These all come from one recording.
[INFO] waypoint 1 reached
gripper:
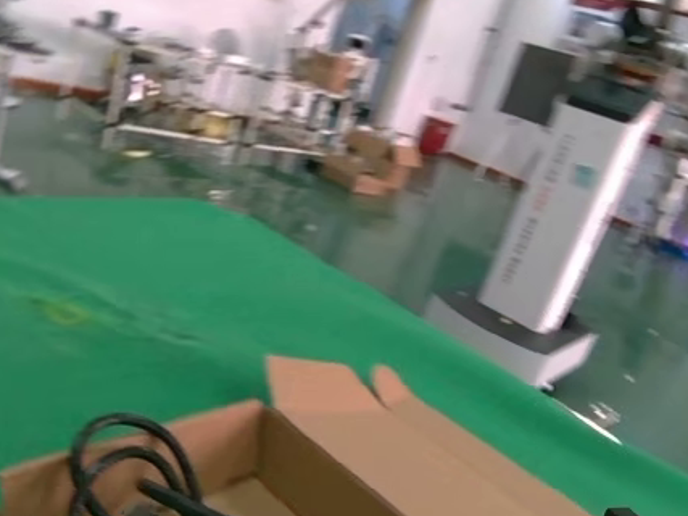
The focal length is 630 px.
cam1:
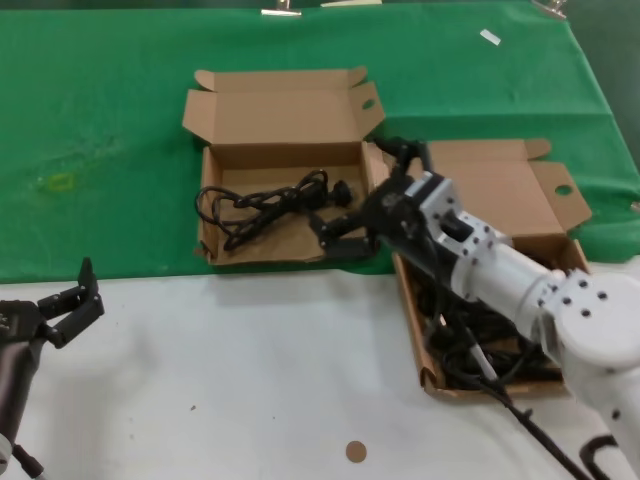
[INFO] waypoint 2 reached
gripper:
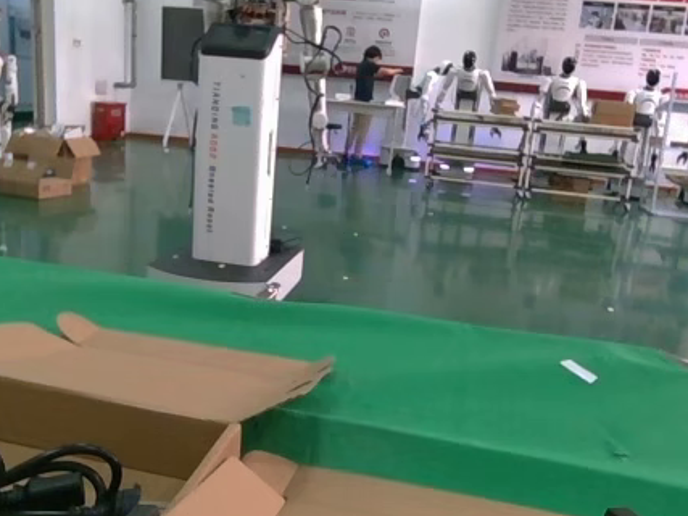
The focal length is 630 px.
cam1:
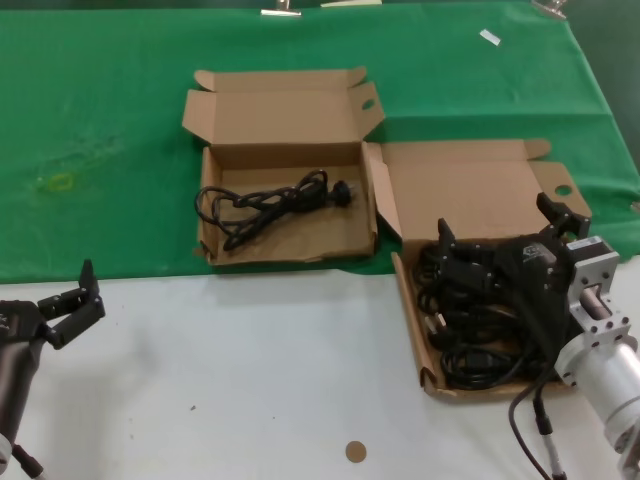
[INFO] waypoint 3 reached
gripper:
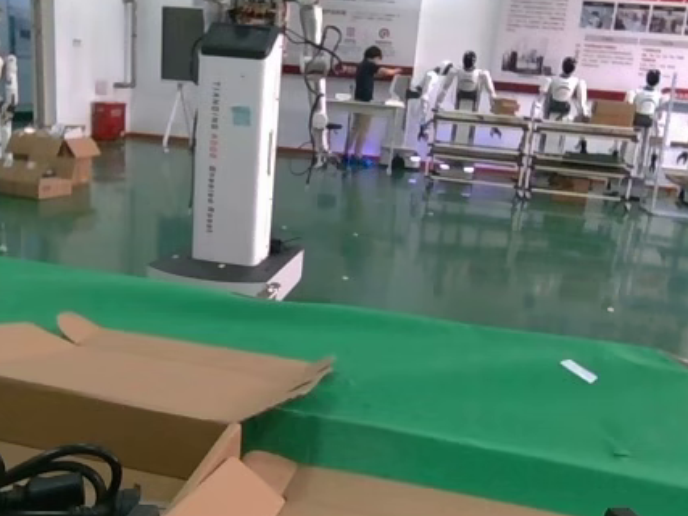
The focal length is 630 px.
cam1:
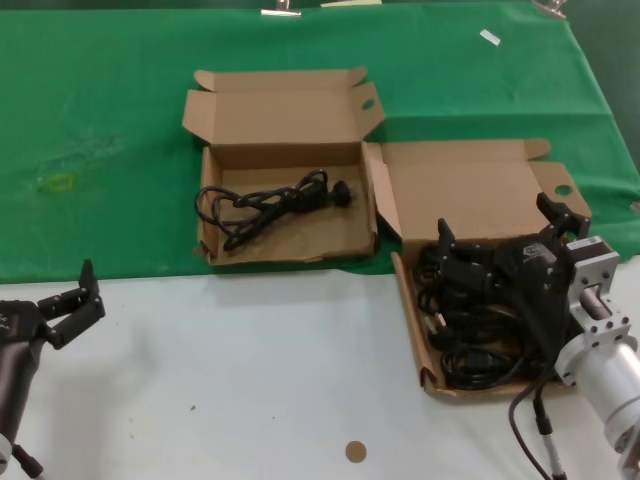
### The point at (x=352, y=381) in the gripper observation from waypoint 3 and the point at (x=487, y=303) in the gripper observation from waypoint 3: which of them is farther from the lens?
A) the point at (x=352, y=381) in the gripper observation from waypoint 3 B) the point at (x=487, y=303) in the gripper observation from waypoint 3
B

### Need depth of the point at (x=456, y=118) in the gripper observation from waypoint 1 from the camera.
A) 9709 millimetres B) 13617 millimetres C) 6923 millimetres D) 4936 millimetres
C

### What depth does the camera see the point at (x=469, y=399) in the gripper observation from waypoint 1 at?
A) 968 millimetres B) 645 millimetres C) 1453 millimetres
B

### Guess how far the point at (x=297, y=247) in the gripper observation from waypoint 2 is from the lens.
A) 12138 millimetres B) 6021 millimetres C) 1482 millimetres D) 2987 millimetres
D

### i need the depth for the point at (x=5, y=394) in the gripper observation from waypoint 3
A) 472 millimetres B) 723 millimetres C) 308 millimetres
A

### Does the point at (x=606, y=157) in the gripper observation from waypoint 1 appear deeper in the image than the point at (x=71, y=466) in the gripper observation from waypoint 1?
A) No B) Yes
B

